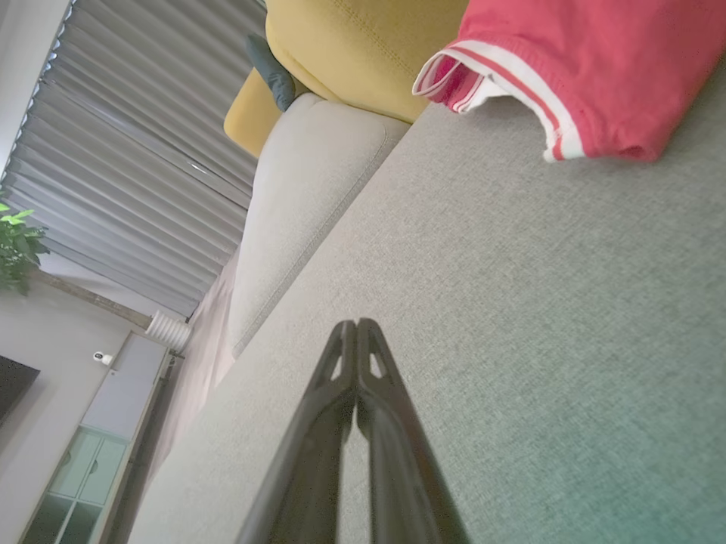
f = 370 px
Prompt: Which of pixel (109, 298) and the garment located at (595, 68) is at the greater distance from the camera?
a. the garment located at (595, 68)
b. pixel (109, 298)
Response: b.

Prompt: Checking: how far is pixel (169, 201) from my camera right now?
a. 1.3m
b. 3.7m
c. 2.2m
d. 0.8m
Response: b.

Prompt: Pixel (9, 166) is how far from the camera?
a. 3.3m
b. 7.9m
c. 2.1m
d. 5.1m
Response: a.

Prompt: Measure how far the garment located at (595, 68) and pixel (109, 298) are from each other.
a. 4.1m
b. 2.6m
Response: a.

Prompt: How far is pixel (110, 194) from where the picture was taken?
a. 3.6m
b. 2.1m
Response: a.

Prompt: Between pixel (725, 64) and pixel (9, 166), what's the distance?
a. 8.3m
b. 4.7m
c. 2.7m
Response: b.

Prompt: Which one is more in the foreground, pixel (725, 64) or pixel (591, 415)?
a. pixel (725, 64)
b. pixel (591, 415)
Response: b.

Prompt: the camera and pixel (661, 29) less than 0.11m apart?
a. No
b. Yes
Response: a.

